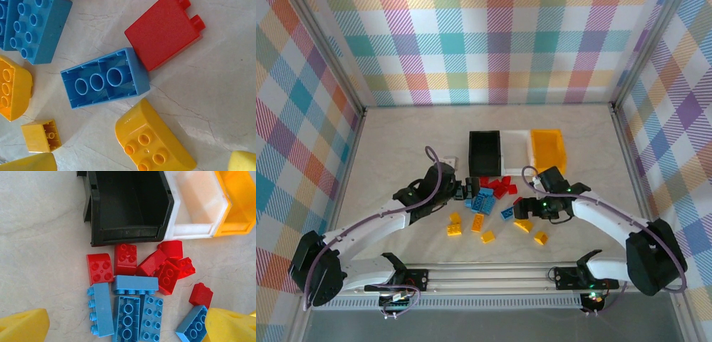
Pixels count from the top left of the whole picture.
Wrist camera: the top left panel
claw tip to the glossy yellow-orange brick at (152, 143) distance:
3.3 centimeters
